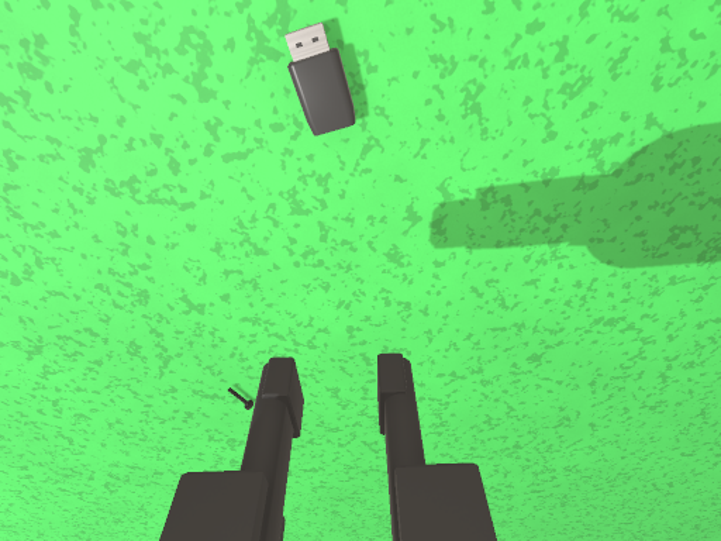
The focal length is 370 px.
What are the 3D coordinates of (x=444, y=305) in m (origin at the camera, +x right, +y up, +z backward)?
(0.050, -0.021, -0.222)

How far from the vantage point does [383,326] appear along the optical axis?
23.3 centimetres

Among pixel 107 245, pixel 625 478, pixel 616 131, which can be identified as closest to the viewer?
pixel 616 131

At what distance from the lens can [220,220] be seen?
0.18m

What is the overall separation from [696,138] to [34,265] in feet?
1.09

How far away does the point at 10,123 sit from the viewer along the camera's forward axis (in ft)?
0.51

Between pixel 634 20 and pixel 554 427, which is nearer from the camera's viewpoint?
pixel 634 20

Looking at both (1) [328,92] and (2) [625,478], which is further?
(2) [625,478]

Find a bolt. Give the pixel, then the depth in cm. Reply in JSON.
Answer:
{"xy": [244, 400], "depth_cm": 27.4}

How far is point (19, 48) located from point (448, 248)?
0.651ft

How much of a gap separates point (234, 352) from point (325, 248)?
0.11 m

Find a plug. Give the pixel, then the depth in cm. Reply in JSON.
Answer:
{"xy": [320, 81], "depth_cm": 13.9}

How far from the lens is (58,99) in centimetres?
15.1

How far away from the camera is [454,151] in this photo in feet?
0.54

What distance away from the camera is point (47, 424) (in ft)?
0.98

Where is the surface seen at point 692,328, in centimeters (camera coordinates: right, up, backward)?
(21.2, -3.7, -23.6)

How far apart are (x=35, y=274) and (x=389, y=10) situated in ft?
0.74

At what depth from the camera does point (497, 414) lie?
29.6cm

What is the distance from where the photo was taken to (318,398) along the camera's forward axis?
0.917 ft
